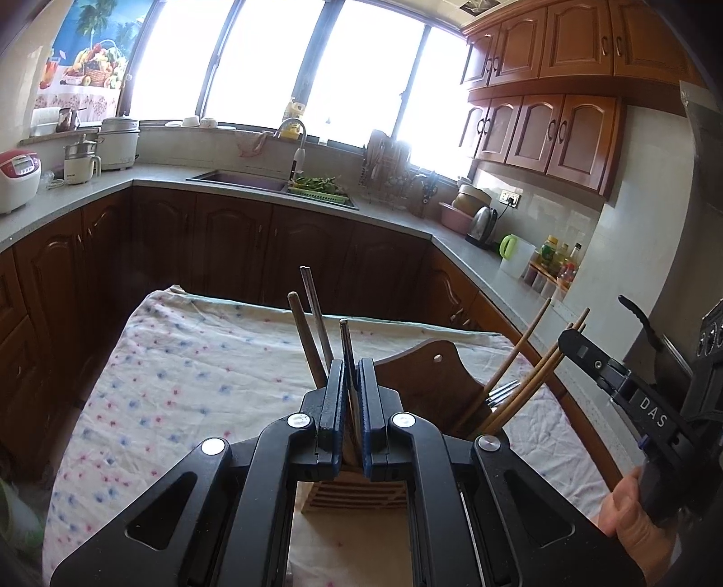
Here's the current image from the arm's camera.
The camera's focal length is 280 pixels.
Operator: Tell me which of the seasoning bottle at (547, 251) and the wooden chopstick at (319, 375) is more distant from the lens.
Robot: The seasoning bottle, it's more distant.
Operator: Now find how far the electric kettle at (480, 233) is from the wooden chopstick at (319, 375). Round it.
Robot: Roughly 141 cm in a straight line.
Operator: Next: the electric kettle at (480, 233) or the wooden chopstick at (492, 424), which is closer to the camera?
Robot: The wooden chopstick is closer.
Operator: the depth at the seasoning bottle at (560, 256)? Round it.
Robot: Roughly 98 cm.
